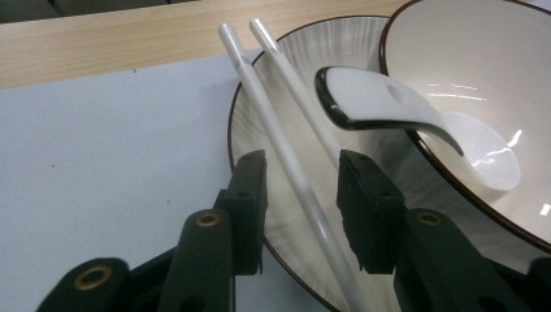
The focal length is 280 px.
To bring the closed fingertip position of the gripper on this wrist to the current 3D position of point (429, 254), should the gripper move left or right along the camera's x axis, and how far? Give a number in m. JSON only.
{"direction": "right", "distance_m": 0.020}

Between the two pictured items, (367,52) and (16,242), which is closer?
(16,242)

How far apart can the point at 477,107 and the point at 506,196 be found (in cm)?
4.6

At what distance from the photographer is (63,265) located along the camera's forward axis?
0.119 meters

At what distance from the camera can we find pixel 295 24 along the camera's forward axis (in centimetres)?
25.8

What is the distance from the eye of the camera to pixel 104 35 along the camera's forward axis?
22.6 centimetres

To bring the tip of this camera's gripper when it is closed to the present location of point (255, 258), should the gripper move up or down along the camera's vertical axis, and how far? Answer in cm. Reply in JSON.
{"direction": "down", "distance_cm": 1.8}

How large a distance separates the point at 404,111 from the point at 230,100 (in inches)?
4.83

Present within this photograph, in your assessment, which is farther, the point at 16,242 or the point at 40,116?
the point at 40,116

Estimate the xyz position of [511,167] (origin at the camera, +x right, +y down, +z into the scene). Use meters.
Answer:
(0.114, 0.005, 0.135)

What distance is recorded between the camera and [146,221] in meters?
0.132

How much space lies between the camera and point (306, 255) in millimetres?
104

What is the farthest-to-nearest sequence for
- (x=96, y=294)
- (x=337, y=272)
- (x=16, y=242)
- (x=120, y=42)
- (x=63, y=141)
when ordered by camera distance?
(x=120, y=42) > (x=63, y=141) > (x=16, y=242) > (x=337, y=272) > (x=96, y=294)

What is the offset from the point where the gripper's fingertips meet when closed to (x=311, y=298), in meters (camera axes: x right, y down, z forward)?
(0.006, 0.054, 0.008)

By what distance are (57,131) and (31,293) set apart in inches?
3.17

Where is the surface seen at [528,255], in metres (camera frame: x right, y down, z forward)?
(0.066, 0.026, 0.073)

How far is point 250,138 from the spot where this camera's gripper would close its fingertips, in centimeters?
3.2

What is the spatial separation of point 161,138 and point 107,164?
3.0cm

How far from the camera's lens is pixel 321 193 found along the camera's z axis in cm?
13.8

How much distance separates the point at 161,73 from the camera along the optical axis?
17.9cm

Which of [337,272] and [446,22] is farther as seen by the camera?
[446,22]

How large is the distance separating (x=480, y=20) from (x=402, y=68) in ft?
0.141

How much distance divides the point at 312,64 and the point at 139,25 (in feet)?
0.524

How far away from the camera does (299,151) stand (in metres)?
0.149

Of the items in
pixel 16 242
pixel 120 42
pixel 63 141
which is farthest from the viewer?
pixel 120 42

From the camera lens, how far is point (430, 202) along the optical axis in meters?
0.084

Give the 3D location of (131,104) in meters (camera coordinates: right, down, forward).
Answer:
(-0.084, -0.030, 0.165)
